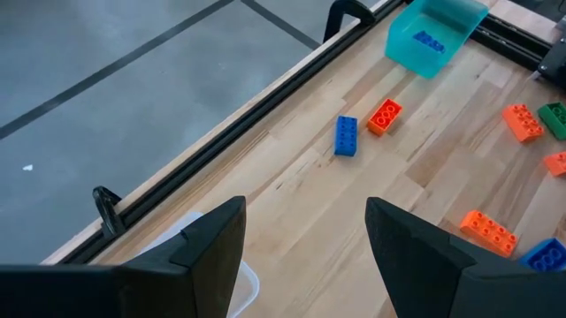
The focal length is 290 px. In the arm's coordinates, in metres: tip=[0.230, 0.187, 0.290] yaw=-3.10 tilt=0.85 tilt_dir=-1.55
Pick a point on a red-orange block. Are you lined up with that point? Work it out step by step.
Red-orange block: at (498, 239)
Spot straight below the gripper: (289, 287)
Error right in the picture ≈ 0.285 m
Error up in the picture ≈ 0.058 m
Picture right, in the arm's axes = (cos(yaw), sin(yaw)) = (cos(-3.10), sin(-3.10)) = (-0.999, -0.042)
Picture up, in the arm's axes = (-sin(yaw), cos(yaw)) = (0.042, -0.999)
Move = error right × picture right + error up × picture up = 0.285 × (-0.999, -0.042) + 0.058 × (0.042, -0.999) = (-0.282, -0.070) m
New position = tip + move = (0.230, 0.187) + (-0.282, -0.070) = (-0.052, 0.117) m
Length of the move = √((-0.282)² + (-0.070)²) = 0.291 m
Lined up (within 0.02 m)? 0.291 ≥ 0.02, so no
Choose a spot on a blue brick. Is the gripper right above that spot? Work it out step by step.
Blue brick: at (347, 123)
Spot straight below the gripper: (289, 287)
Error right in the picture ≈ 0.095 m
Error up in the picture ≈ 0.245 m
Picture right, in the arm's axes = (cos(yaw), sin(yaw)) = (cos(-3.10), sin(-3.10)) = (-0.999, -0.042)
Picture up, in the arm's axes = (-sin(yaw), cos(yaw)) = (0.042, -0.999)
Move = error right × picture right + error up × picture up = 0.095 × (-0.999, -0.042) + 0.245 × (0.042, -0.999) = (-0.085, -0.249) m
New position = tip + move = (0.230, 0.187) + (-0.085, -0.249) = (0.145, -0.062) m
Length of the move = √((-0.085)² + (-0.249)²) = 0.263 m
Lined up (within 0.02 m)? 0.263 ≥ 0.02, so no
